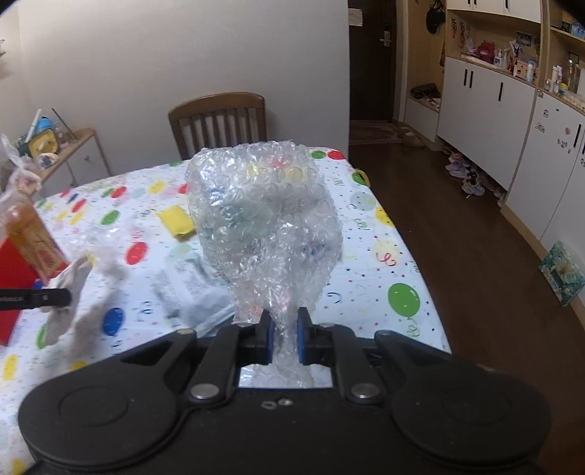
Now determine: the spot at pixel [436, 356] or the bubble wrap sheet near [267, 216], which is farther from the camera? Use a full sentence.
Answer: As for the spot at pixel [436, 356] and the bubble wrap sheet near [267, 216], the farther away is the bubble wrap sheet near [267, 216].
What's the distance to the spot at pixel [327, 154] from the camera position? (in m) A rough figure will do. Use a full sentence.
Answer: Seen from the camera, the spot at pixel [327, 154] lies at a depth of 0.57m.
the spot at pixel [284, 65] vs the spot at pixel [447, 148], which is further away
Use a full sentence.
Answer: Of the spot at pixel [284, 65] and the spot at pixel [447, 148], the more remote from the camera is the spot at pixel [447, 148].
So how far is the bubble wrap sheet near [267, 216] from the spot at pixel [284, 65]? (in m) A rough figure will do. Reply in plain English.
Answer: Straight-line distance, the bubble wrap sheet near [267, 216] to the spot at pixel [284, 65]: 1.18m.
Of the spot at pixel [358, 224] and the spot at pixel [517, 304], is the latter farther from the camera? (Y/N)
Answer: Y
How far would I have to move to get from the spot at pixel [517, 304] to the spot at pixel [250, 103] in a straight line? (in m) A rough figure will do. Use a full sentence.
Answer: Going straight from the spot at pixel [517, 304] to the spot at pixel [250, 103] covers 1.64m.
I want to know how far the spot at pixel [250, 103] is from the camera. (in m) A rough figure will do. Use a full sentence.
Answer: From the lens, the spot at pixel [250, 103] is about 1.03m away.
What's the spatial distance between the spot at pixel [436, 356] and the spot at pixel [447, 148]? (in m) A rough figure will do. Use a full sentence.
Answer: The spot at pixel [436, 356] and the spot at pixel [447, 148] sit about 2.71m from each other.
